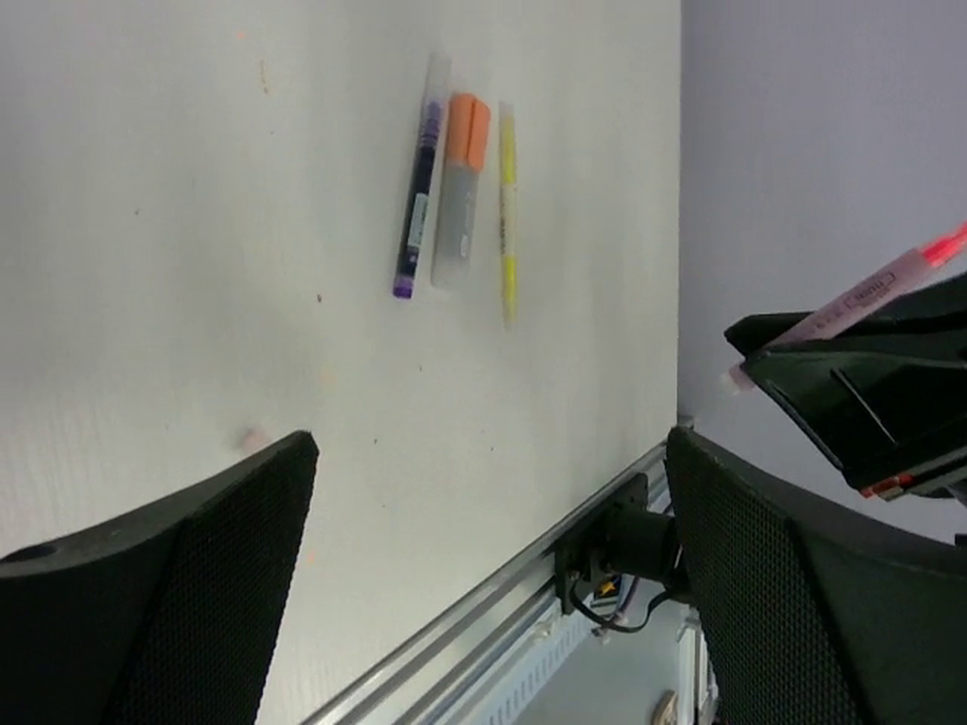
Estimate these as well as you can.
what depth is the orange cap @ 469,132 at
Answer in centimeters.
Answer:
34.8
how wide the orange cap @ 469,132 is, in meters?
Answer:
0.023
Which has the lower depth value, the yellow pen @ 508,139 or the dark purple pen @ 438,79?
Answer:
dark purple pen
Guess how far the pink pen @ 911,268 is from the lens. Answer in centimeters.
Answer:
19.7
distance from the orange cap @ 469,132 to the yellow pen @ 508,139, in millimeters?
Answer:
60
